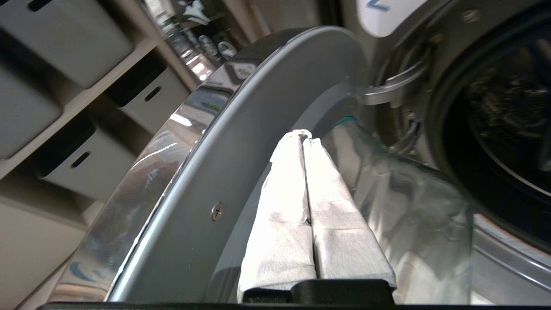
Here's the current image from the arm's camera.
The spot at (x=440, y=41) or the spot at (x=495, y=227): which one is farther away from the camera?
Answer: spot at (x=495, y=227)
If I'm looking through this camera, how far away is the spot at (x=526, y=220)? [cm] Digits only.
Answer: 43.5
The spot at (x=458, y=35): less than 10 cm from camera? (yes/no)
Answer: No.
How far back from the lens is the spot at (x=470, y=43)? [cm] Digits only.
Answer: 22.2
